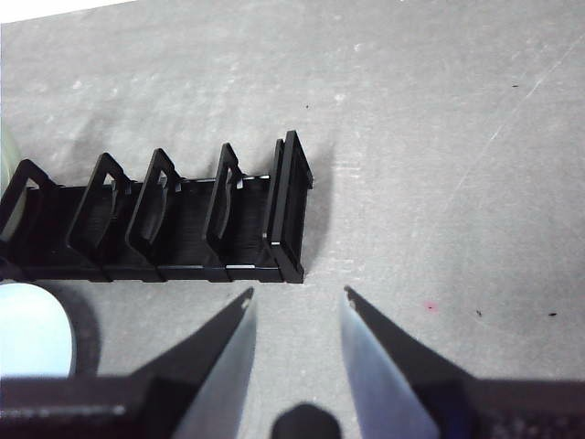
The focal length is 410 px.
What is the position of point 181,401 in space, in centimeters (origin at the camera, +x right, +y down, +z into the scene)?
(-1.9, 3.0, 6.8)

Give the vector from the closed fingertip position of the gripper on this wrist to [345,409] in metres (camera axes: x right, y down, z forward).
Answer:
(0.034, 0.118, 0.196)

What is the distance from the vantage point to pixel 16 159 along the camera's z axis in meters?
0.430

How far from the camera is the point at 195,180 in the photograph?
0.442 meters

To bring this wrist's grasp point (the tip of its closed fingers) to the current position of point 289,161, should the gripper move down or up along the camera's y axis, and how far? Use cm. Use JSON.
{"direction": "up", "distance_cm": 7.9}

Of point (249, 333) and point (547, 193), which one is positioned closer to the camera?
point (249, 333)

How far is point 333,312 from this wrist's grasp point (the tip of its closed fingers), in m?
0.243

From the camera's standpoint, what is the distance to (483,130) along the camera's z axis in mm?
414

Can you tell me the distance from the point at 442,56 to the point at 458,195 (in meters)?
0.189

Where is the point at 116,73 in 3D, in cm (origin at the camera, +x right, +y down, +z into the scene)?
(-26.9, -21.3, 60.9)

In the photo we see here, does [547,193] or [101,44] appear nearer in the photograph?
[547,193]

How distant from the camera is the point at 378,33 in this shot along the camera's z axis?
1.709ft

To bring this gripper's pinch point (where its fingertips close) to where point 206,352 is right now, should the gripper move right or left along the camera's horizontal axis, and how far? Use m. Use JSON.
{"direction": "left", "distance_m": 0.021}

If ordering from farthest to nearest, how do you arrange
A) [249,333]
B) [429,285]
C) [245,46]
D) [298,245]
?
[245,46] → [298,245] → [429,285] → [249,333]

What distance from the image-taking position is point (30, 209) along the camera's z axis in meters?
0.461

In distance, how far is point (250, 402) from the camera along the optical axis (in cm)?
33.7

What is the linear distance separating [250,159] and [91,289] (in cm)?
21.7

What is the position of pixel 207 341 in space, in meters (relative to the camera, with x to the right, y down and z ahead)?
(-0.021, 0.027, 0.092)

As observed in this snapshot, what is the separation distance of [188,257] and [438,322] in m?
0.236

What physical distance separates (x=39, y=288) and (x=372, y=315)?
42.7 centimetres

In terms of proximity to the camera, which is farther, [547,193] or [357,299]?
[547,193]

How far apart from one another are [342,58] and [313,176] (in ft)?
0.587

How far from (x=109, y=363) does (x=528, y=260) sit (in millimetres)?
381

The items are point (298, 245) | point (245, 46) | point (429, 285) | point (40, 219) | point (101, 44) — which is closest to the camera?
point (429, 285)

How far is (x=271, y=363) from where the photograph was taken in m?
0.350

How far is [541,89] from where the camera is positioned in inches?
16.58

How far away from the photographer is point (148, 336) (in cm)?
38.8
